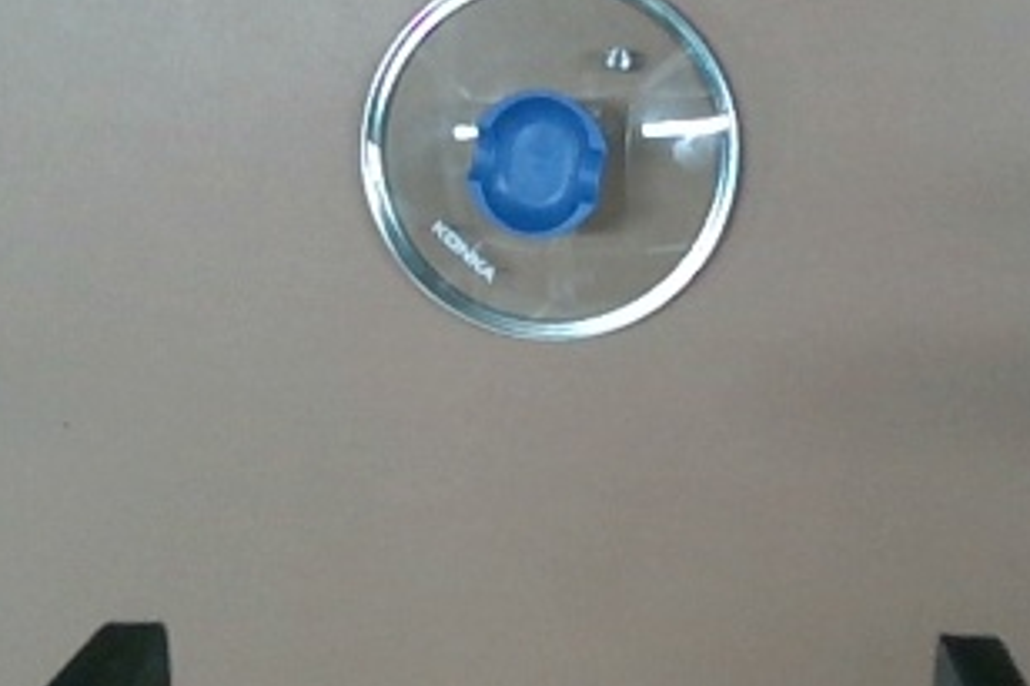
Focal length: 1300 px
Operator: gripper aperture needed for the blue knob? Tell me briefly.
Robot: To grasp the blue knob, the gripper must open about 5.3 centimetres.
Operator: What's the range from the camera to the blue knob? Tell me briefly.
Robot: From the viewpoint of this photo, the blue knob is 54.1 centimetres away.
